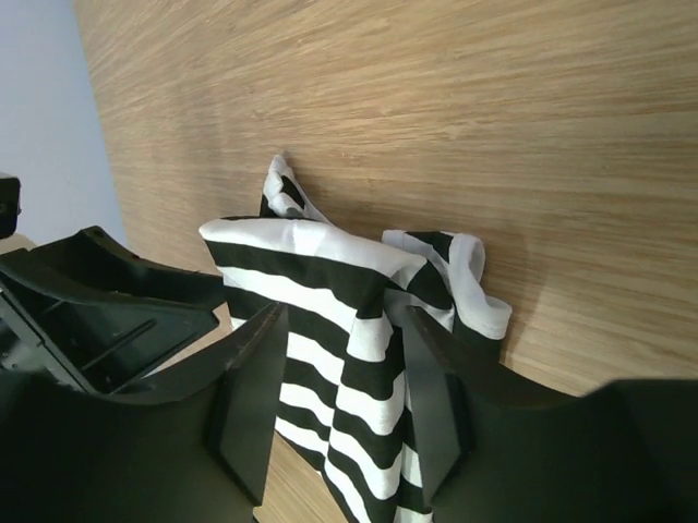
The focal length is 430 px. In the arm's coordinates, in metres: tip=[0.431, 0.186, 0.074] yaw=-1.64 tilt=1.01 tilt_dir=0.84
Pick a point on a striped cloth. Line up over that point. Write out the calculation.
Striped cloth: pixel (345, 286)
Going straight down, the gripper lands at: (391, 295)
Error right in the picture ≈ -0.025 m
Error up in the picture ≈ -0.004 m
Picture right, in the arm's axes = (cos(yaw), sin(yaw)) = (cos(-1.64), sin(-1.64)) = (-0.069, -0.998)
Picture up, in the arm's axes = (-sin(yaw), cos(yaw)) = (0.998, -0.069)
Move = error right * picture right + error up * picture up = -0.025 * (-0.069, -0.998) + (-0.004) * (0.998, -0.069) = (-0.002, 0.025) m
New position = tip + move = (0.431, 0.186) + (-0.002, 0.025) = (0.429, 0.211) m
Length of the move = sqrt((-0.002)^2 + 0.025^2) = 0.025 m
Lined up before the move (within 0.02 m)? 0.025 >= 0.02, so no
